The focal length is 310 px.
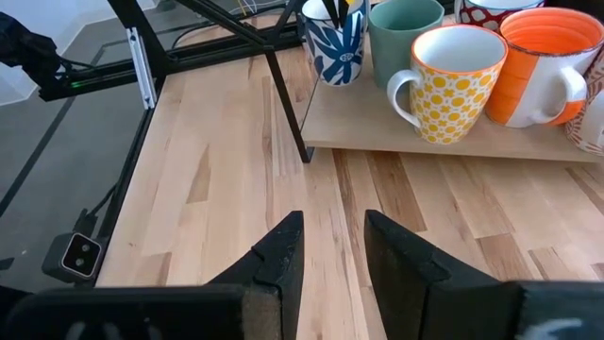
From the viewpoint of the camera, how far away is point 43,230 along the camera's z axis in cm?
156.7

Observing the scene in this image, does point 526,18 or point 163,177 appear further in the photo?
point 163,177

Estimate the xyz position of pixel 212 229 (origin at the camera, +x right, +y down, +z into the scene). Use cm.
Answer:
(-12.3, 7.5, 39.4)

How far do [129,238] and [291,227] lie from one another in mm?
401

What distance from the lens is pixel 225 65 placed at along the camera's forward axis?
640 mm

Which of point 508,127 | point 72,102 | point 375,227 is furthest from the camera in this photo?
point 72,102

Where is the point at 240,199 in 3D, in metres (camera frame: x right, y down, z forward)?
(-0.092, 0.039, 0.416)

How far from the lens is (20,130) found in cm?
221.5

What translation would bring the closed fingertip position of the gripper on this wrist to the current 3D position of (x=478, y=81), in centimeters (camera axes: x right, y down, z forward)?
(14.4, -9.9, 16.6)

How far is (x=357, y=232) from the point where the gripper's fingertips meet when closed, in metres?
0.26

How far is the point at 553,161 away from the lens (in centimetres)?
37.0

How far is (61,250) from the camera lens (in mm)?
344

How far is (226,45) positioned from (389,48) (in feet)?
1.40

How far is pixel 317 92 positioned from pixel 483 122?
0.23 meters

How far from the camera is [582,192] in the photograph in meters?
0.34

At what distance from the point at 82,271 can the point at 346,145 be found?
35.1 cm

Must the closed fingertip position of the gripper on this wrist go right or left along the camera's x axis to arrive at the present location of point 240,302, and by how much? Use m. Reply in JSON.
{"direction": "left", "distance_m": 0.018}

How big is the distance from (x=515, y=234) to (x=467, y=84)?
0.562 ft

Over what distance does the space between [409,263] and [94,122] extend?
2.54 metres

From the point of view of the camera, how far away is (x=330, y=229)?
1.199 ft

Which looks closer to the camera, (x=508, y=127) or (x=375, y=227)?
(x=375, y=227)

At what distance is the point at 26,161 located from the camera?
1961mm

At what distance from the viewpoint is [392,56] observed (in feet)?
1.22

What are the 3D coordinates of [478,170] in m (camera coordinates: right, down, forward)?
(0.212, 0.000, 0.381)

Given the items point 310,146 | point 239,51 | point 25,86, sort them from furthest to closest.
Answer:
1. point 25,86
2. point 239,51
3. point 310,146

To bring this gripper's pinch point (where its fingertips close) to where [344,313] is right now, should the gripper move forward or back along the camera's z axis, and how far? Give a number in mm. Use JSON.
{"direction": "forward", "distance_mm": 196}

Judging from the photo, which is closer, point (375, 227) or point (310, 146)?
point (375, 227)
